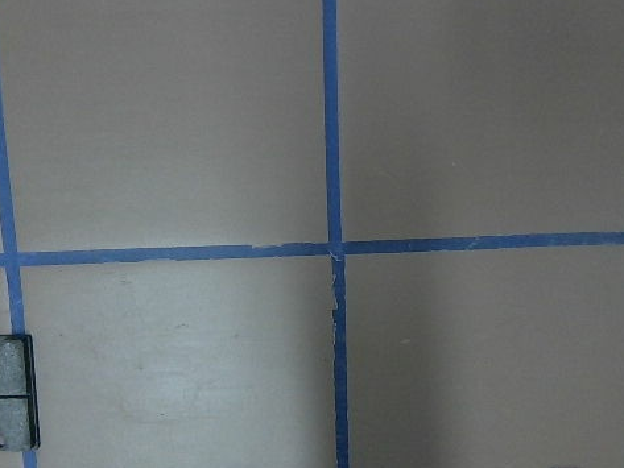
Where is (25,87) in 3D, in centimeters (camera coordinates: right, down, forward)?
(-20.4, -10.4, 44.0)

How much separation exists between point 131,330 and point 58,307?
56 mm

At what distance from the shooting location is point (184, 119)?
44.8 cm

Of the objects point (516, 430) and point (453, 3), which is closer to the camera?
point (453, 3)

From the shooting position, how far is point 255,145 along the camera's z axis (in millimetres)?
452

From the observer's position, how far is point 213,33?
1.457ft

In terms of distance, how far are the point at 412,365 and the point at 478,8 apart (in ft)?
0.89

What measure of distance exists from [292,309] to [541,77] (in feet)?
0.83

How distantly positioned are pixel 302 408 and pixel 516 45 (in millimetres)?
315

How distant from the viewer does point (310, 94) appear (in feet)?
1.48

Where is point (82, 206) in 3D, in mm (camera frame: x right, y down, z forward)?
(-168, -20, 449)

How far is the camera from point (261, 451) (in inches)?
18.57

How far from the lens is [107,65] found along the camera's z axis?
1.450 feet

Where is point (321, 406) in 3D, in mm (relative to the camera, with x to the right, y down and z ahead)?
(7, 135, 471)

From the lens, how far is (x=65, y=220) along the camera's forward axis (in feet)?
1.47

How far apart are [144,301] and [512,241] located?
282mm

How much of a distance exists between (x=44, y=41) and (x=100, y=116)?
0.210 feet

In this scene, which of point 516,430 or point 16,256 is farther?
point 516,430

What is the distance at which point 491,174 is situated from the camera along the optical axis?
0.46m

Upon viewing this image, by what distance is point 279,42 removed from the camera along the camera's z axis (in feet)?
1.47
